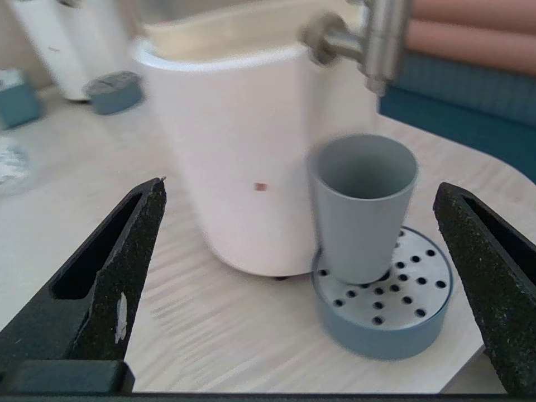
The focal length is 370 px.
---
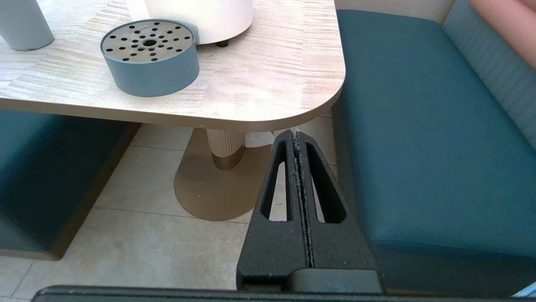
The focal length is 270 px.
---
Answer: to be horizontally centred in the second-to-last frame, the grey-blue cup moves left.
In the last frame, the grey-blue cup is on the left.
